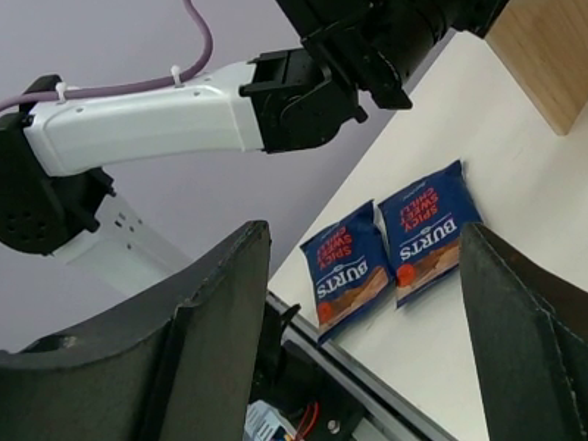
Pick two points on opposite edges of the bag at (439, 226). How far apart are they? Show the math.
Real span ~ 12.4 cm
Edge pixels: (389, 253), (475, 208)
Span in the image = sqrt((475 - 389)**2 + (253 - 208)**2) = 97 px
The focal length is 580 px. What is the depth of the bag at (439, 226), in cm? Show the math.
Distance = focal length * real span / span in the image = 580 * 12.4 / 97 = 74.1 cm
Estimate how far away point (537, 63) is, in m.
0.66
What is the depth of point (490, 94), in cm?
85.8
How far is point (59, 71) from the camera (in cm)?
78.8
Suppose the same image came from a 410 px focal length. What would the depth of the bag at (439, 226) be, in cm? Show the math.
Distance = focal length * real span / span in the image = 410 * 12.4 / 97 = 52.4 cm
